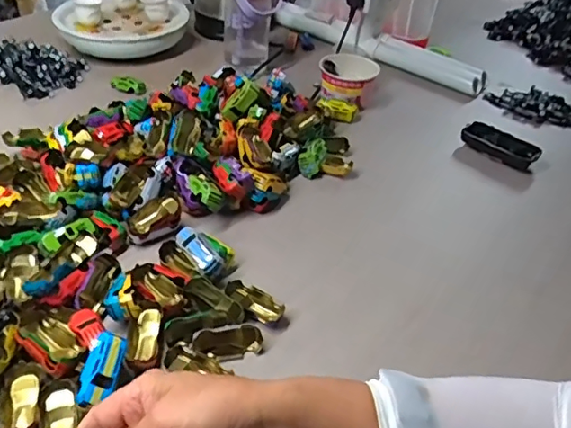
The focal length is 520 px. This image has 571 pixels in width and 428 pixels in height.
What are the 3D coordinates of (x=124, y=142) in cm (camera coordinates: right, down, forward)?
(-22.0, -9.8, 70.5)

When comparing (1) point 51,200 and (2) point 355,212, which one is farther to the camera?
(2) point 355,212

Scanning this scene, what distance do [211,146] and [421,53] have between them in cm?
46.2

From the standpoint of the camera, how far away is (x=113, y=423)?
352mm

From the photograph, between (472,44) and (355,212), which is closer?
(355,212)

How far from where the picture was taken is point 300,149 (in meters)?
0.727

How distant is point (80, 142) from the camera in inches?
26.33

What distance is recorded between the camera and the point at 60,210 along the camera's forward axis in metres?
0.570

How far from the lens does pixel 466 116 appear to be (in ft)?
2.820

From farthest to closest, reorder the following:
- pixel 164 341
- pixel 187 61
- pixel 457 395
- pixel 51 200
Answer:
pixel 187 61 > pixel 51 200 > pixel 164 341 > pixel 457 395

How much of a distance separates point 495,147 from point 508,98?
0.159m

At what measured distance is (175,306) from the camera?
51.9cm

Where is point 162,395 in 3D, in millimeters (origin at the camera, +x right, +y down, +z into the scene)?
(-80, 117, 335)

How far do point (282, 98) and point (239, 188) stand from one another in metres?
0.241

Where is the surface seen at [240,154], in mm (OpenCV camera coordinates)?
(-61, -80, 698)

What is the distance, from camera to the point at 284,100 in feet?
2.591

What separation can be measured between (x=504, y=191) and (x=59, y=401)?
599 mm

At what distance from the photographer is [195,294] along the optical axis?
0.535 m

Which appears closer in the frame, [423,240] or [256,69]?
[423,240]

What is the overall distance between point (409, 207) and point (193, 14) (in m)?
0.655

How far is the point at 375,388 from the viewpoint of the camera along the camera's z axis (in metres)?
0.372

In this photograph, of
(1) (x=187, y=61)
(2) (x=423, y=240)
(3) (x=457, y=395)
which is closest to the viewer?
(3) (x=457, y=395)

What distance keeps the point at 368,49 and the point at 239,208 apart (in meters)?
0.501
